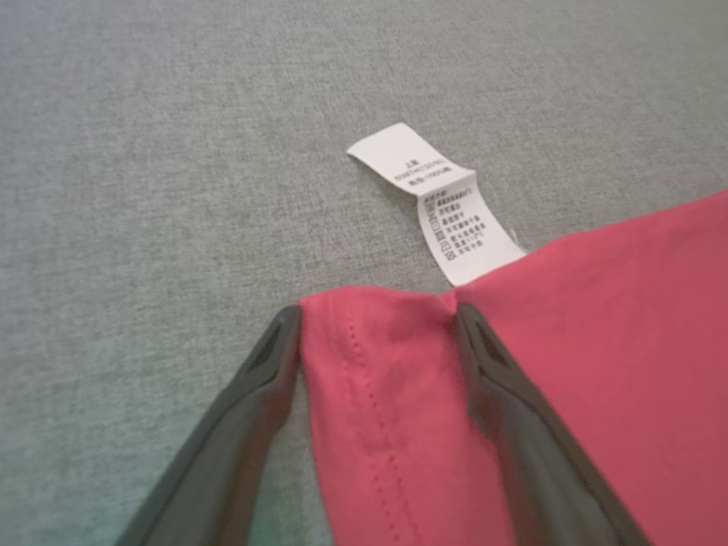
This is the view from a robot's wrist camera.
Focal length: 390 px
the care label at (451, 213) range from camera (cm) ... 12
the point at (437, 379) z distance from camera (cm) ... 10
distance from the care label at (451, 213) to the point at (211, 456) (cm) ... 9
